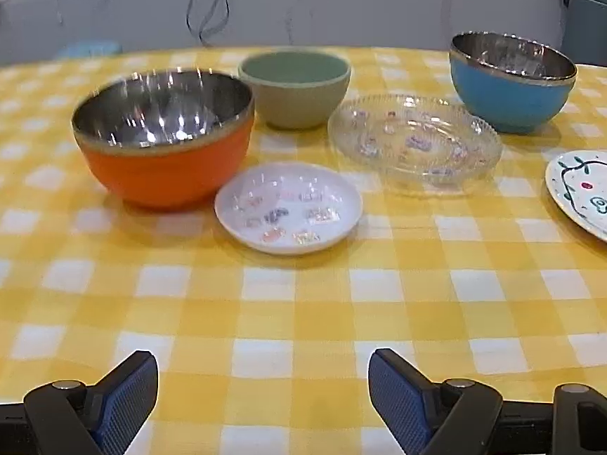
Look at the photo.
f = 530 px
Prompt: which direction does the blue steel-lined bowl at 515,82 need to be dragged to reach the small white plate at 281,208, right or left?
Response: left

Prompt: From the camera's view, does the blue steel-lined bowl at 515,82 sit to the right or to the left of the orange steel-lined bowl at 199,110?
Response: right

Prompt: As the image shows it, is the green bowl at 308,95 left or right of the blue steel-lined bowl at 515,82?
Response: left

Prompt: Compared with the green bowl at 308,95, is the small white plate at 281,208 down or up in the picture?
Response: down

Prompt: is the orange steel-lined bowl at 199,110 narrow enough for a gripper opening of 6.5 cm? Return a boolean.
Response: False

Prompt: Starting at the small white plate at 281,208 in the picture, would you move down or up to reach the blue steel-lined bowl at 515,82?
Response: up

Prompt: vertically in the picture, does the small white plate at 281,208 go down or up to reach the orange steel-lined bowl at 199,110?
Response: up

